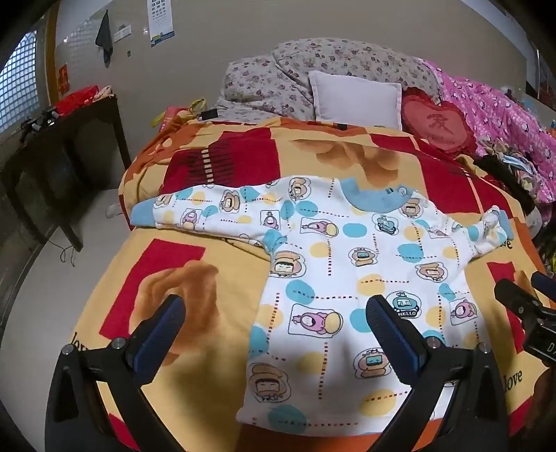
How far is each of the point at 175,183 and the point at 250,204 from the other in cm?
17.6

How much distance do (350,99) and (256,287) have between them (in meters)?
0.792

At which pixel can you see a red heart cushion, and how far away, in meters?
(434, 122), 0.632 meters

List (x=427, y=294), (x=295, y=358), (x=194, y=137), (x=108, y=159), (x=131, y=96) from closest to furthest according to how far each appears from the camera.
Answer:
(x=295, y=358)
(x=427, y=294)
(x=194, y=137)
(x=131, y=96)
(x=108, y=159)

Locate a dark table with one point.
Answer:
(75,125)

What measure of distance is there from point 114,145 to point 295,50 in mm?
1478

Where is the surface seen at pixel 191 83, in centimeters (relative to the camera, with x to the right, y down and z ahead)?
(-52.5, -93.9, 101.6)

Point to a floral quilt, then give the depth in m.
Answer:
(313, 65), 0.702 m

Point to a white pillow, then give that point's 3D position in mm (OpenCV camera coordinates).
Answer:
(354, 101), at (304, -510, 669)

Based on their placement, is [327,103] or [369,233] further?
[327,103]

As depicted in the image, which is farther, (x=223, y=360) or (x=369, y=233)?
(x=369, y=233)

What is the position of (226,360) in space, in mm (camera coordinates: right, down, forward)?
(-42, 109, 158)

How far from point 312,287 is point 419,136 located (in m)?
0.883

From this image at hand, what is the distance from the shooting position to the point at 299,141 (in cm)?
32.9

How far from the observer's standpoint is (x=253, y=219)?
0.889 ft

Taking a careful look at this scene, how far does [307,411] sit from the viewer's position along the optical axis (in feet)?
0.384

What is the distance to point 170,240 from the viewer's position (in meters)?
0.263

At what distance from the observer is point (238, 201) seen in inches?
11.67

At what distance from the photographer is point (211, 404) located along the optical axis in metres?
0.127

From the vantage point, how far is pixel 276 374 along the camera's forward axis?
0.130 metres

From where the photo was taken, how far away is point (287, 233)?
0.801ft
